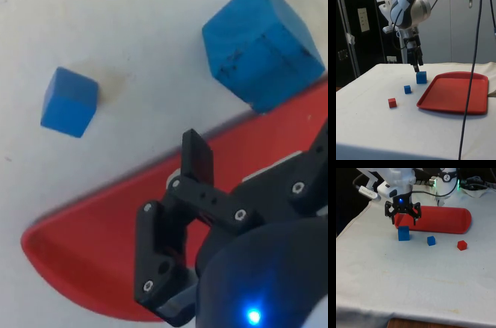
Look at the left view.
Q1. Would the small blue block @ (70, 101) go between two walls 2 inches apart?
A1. yes

